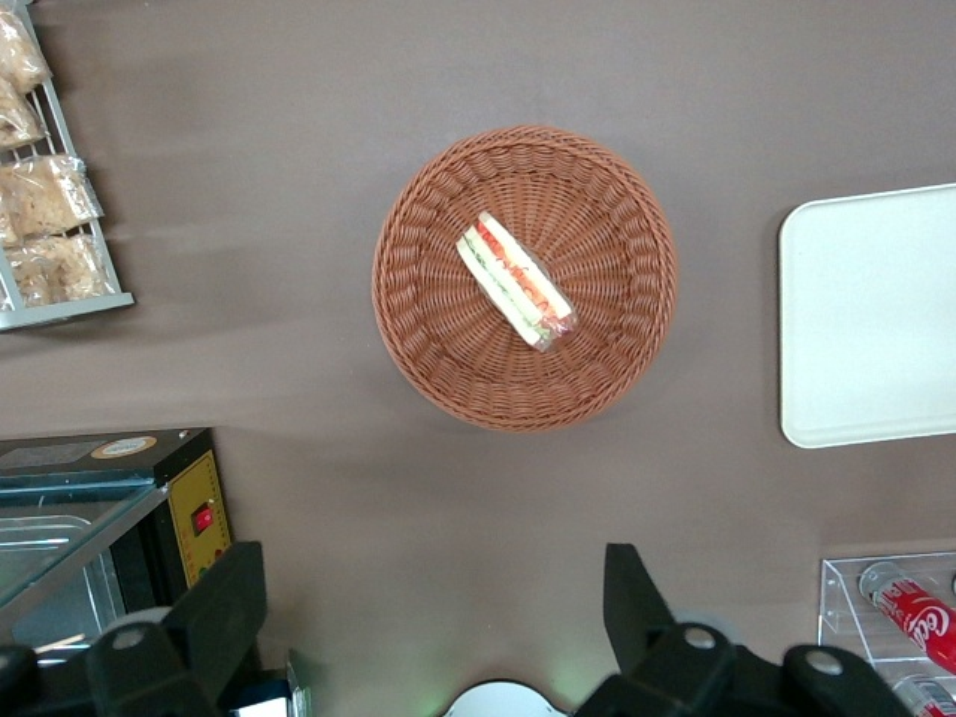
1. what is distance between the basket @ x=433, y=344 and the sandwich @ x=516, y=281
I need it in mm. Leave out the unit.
138
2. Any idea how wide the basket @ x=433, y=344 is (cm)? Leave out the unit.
29.0
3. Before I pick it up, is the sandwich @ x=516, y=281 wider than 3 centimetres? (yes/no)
yes
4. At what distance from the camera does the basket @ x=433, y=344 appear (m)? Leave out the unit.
0.614
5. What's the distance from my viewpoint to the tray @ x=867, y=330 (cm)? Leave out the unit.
61.1
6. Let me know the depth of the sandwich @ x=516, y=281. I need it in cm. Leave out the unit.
51.4
